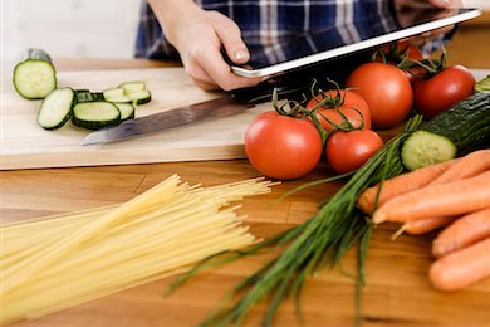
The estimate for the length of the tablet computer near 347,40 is 9.6 inches.
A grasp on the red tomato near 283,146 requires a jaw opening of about 2.7 inches.
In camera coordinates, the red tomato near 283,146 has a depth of 37.2 inches.
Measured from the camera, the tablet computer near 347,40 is 42.1 inches away.
